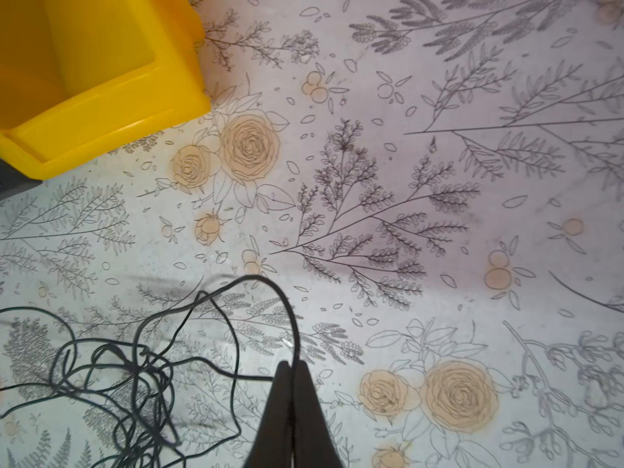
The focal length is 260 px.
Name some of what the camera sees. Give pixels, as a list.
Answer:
- black cable (149, 365)

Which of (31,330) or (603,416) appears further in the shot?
(31,330)

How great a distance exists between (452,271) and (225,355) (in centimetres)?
14.7

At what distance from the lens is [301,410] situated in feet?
0.232

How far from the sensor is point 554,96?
14.0 centimetres

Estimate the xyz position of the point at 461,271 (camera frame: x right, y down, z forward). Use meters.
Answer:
(0.082, 0.019, 0.151)

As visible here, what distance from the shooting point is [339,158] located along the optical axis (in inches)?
6.08

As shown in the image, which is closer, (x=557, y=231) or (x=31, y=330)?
(x=557, y=231)

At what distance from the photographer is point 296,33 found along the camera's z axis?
0.500 feet

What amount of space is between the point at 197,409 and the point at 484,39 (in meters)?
0.269

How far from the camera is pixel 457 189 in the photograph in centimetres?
14.8

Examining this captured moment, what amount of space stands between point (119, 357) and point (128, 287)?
49 mm

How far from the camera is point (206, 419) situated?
0.176 meters

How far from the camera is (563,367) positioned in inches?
5.85

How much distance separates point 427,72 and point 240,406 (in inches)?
8.67

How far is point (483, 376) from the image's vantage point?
153 mm

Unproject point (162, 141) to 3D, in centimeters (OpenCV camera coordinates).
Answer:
(-10.1, -5.8, 16.7)
